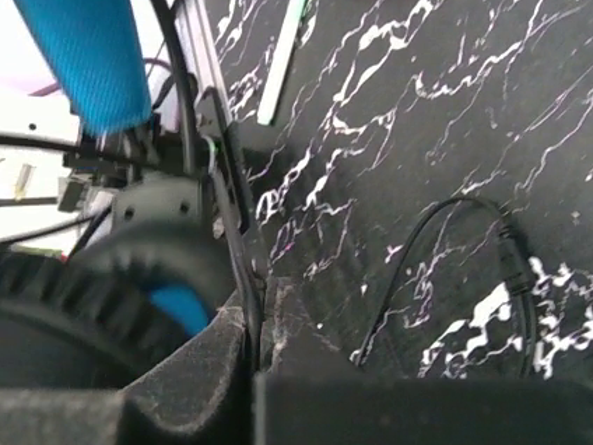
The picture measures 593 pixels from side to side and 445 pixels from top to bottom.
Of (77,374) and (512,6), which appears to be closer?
(77,374)

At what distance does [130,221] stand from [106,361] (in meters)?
0.118

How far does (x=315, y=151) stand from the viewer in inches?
18.59

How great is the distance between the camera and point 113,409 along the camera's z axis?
3.4cm

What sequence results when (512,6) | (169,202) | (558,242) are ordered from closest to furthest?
1. (169,202)
2. (558,242)
3. (512,6)

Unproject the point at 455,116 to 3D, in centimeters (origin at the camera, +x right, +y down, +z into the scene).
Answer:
(9.2, -6.1, 35.1)

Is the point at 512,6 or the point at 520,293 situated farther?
the point at 512,6

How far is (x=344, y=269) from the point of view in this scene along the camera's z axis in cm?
42.1

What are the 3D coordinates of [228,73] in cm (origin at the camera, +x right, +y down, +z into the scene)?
(-7.2, -15.8, 64.1)

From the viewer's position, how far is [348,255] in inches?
16.49

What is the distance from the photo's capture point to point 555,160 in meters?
0.291

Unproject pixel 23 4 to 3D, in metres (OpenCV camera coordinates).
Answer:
(-0.102, -0.081, 0.224)

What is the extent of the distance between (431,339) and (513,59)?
159 millimetres

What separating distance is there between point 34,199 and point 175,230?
5.928 feet

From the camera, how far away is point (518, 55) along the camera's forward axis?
31.8 centimetres

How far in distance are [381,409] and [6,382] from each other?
0.395ft

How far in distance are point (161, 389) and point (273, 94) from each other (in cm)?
47.7

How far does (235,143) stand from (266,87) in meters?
0.077

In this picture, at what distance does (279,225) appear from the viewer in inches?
19.82

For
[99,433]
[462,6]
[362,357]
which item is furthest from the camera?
[362,357]

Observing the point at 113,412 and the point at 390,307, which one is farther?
the point at 390,307

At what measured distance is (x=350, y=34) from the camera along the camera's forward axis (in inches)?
17.93

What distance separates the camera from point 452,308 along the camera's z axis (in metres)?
0.332
